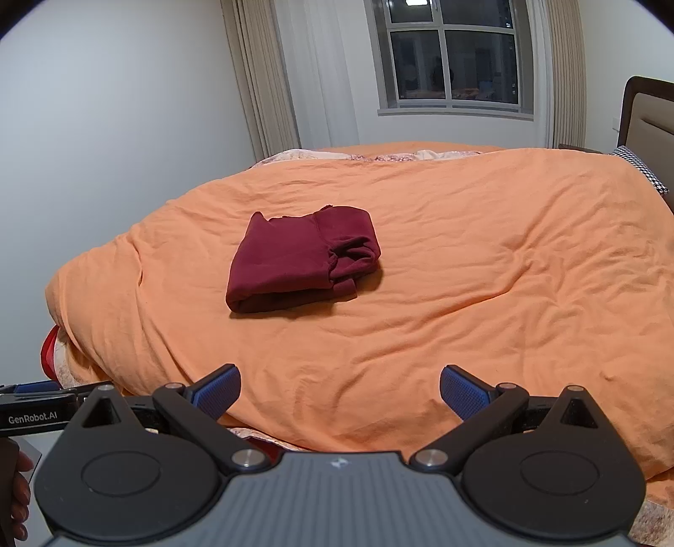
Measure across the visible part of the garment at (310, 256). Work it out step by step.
True span ≈ 24.8 cm
Edges: (230, 265), (380, 250)
Apparent span = √((380 − 230)² + (265 − 250)²) = 151 px
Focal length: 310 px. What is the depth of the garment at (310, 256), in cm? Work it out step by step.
Depth = focal length × true span / apparent span = 310 × 24.8 / 151 = 50.9 cm
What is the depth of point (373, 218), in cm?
65.4
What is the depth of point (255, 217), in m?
0.63
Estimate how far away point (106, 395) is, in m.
0.07
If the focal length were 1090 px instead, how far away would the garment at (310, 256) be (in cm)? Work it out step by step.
Depth = focal length × true span / apparent span = 1090 × 24.8 / 151 = 179.0 cm
